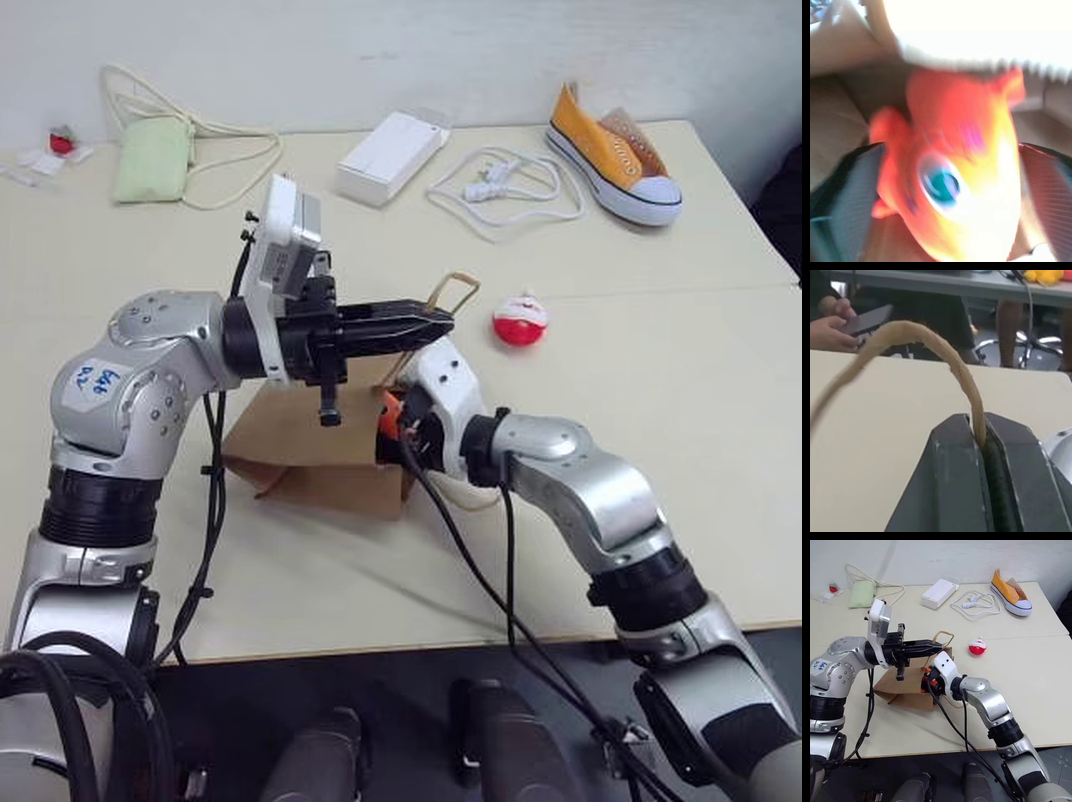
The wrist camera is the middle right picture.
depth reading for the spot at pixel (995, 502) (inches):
2.8
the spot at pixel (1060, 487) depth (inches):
2.8
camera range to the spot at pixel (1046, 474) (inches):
2.9
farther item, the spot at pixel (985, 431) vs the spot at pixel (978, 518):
spot at pixel (985, 431)
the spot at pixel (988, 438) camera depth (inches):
3.4
